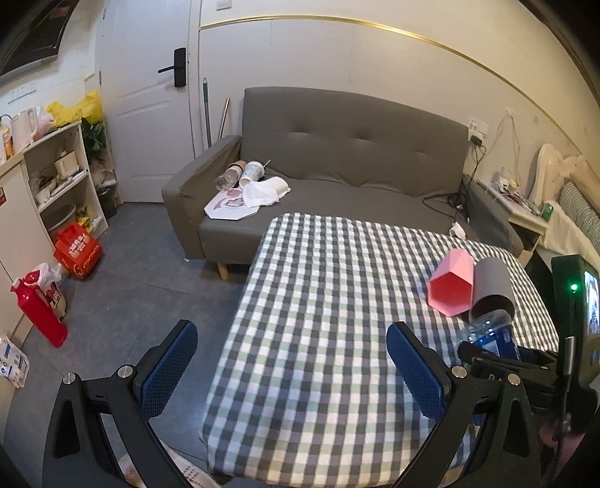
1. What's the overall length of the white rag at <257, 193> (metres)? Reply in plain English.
End to end, the white rag at <257, 193> spans about 0.195 m.
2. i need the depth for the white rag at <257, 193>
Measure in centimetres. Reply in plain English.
The range from the camera to the white rag at <257, 193> is 85.1 cm.
